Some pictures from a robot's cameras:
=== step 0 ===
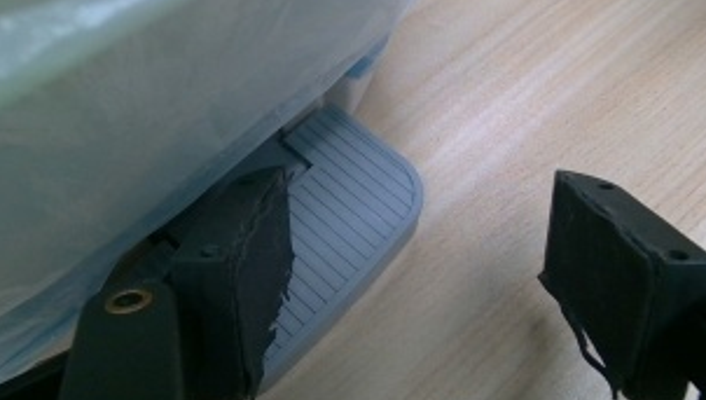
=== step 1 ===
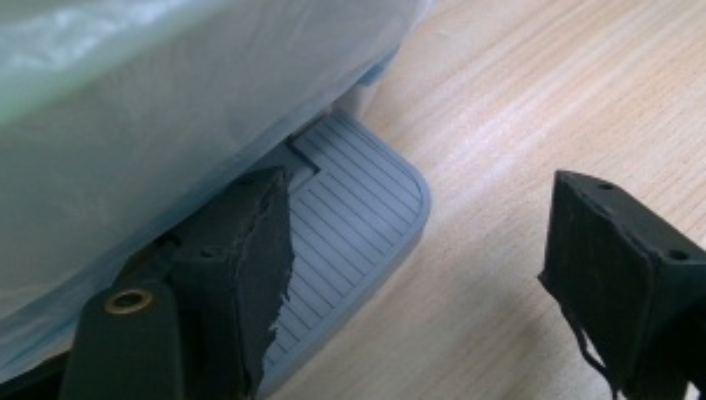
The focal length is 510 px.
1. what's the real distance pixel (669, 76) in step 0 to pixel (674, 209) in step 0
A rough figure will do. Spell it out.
forty-eight millimetres
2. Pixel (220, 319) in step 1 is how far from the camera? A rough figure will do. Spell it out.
sixty-eight millimetres
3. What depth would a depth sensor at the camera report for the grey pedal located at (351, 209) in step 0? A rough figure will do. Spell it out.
one hundred sixteen millimetres
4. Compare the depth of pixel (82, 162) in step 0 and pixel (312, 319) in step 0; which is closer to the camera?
pixel (82, 162) in step 0
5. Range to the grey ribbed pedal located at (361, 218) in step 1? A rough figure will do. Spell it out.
one hundred sixteen millimetres
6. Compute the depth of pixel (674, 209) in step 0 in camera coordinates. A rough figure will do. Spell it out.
one hundred twenty-two millimetres
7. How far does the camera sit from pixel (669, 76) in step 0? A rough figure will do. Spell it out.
one hundred forty-five millimetres
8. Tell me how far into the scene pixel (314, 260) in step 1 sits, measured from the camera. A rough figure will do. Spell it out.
one hundred twelve millimetres
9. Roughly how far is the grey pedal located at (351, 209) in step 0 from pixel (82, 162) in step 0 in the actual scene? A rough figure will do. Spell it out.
fifty-eight millimetres
